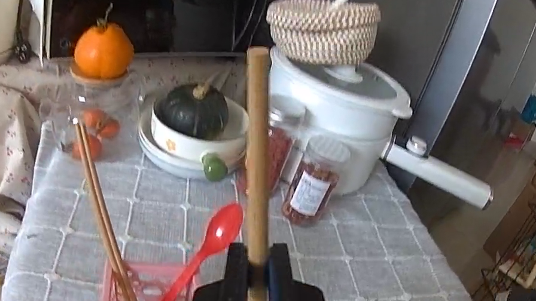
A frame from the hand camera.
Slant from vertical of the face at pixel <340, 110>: 2 degrees
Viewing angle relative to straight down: 59 degrees
